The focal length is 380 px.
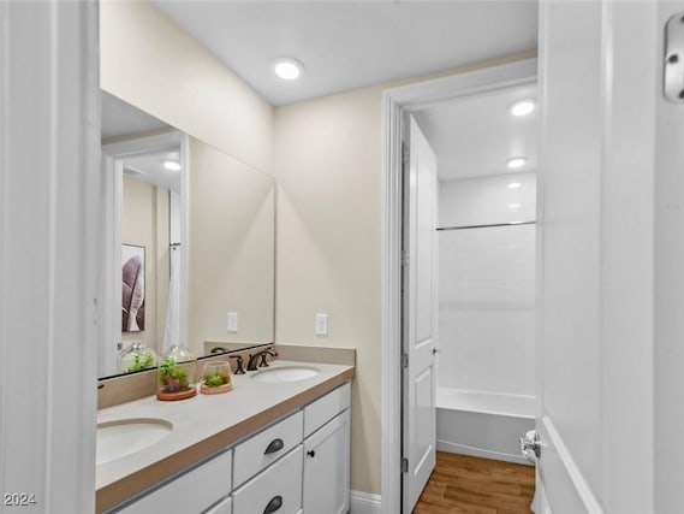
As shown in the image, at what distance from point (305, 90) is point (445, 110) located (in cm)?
87

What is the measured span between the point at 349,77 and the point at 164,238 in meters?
1.28

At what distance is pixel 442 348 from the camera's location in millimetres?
3834

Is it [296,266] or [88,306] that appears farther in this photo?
[296,266]

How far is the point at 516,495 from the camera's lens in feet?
7.70

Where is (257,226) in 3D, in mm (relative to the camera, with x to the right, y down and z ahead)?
(-502, -179, 2269)

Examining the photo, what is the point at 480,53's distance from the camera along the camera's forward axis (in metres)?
1.83

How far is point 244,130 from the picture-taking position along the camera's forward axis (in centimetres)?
217

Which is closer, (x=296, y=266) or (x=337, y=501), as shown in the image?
(x=337, y=501)

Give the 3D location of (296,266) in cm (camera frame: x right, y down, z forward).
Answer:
(-28, 6, 230)

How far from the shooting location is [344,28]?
169cm

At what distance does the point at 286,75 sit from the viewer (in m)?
2.05

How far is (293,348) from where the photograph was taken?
88.6 inches

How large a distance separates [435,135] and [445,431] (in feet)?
7.62

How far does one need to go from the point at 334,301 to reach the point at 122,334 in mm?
1060

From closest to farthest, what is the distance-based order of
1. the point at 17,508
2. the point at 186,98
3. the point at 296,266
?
the point at 17,508, the point at 186,98, the point at 296,266

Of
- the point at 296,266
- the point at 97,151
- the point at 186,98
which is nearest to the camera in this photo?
the point at 97,151

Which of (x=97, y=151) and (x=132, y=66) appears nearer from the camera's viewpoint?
(x=97, y=151)

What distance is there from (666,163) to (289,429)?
151cm

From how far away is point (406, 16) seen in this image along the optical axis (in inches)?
63.1

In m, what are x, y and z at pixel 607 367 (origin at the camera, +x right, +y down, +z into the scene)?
(0.33, 0.14, 0.45)

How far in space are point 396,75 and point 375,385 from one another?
1693 mm

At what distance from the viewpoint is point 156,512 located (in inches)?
38.2
